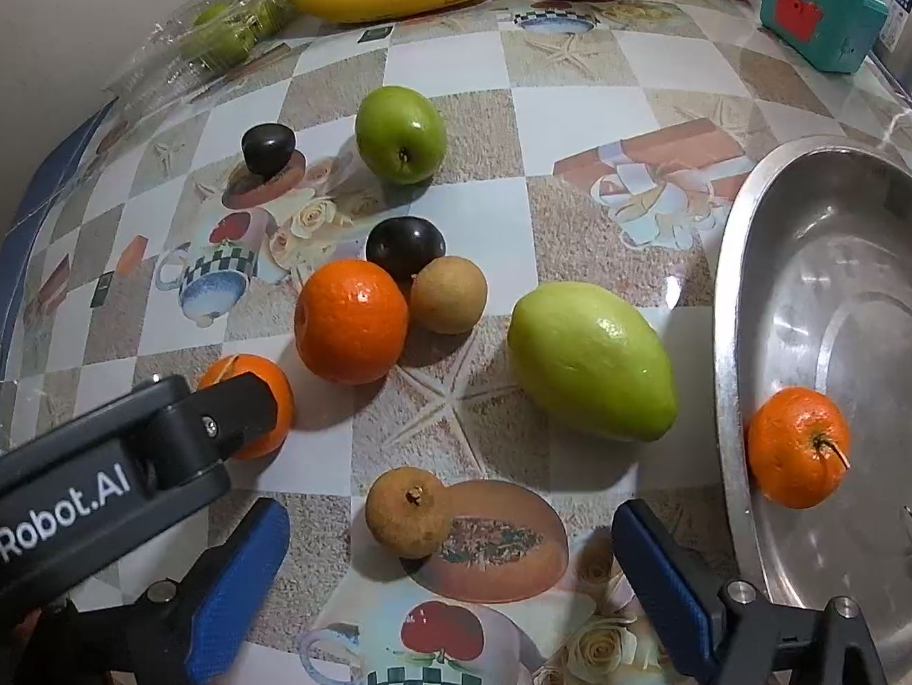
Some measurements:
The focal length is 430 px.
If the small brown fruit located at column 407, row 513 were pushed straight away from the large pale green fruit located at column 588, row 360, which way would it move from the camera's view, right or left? left
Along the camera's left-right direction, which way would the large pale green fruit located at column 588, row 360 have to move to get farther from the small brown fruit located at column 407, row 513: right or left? right
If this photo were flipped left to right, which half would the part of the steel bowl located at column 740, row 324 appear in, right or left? left
